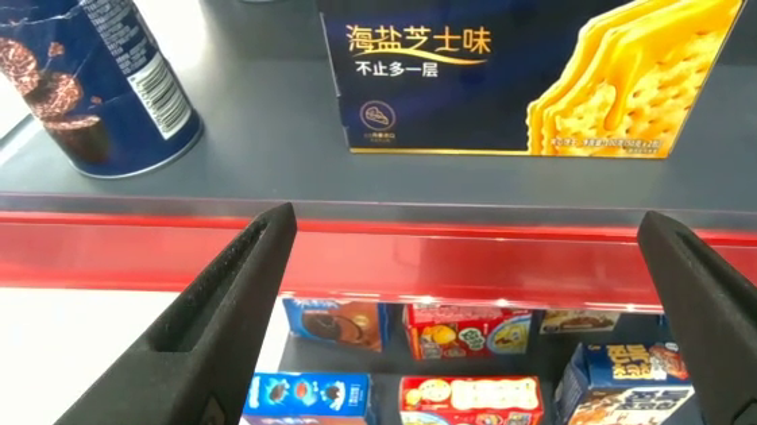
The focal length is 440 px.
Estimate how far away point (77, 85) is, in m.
0.171
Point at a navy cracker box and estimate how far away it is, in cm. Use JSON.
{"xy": [525, 74], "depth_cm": 17.7}
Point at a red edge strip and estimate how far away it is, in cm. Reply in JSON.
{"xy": [445, 250], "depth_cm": 18.8}
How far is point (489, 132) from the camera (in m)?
0.200
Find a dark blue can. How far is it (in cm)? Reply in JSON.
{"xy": [116, 81], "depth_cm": 17.8}
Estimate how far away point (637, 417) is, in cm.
43.1
